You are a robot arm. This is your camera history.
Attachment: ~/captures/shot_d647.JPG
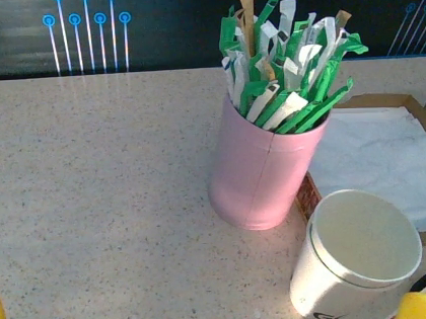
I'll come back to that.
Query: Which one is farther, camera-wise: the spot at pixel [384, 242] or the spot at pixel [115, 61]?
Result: The spot at pixel [115, 61]
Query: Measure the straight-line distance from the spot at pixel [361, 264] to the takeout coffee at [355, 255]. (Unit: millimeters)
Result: 9 mm
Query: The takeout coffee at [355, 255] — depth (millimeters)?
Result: 392 mm
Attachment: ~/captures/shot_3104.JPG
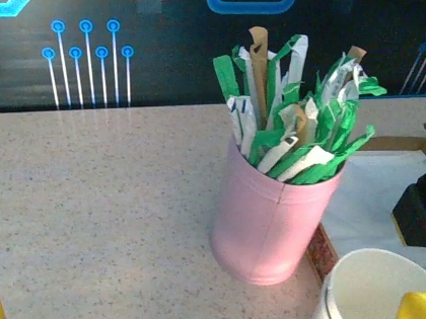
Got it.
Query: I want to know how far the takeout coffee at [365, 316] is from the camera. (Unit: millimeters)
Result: 350 mm
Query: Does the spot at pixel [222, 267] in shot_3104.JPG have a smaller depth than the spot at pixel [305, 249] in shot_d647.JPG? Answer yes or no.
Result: No
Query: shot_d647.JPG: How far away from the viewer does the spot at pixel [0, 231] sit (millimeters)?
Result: 422 mm
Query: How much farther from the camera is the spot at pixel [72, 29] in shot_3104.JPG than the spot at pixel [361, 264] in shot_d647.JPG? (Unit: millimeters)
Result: 146 mm
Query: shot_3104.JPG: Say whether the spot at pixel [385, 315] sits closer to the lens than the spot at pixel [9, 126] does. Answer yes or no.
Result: Yes
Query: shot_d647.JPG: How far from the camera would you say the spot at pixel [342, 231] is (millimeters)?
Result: 381 mm
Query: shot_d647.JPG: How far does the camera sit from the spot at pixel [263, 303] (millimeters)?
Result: 405 mm
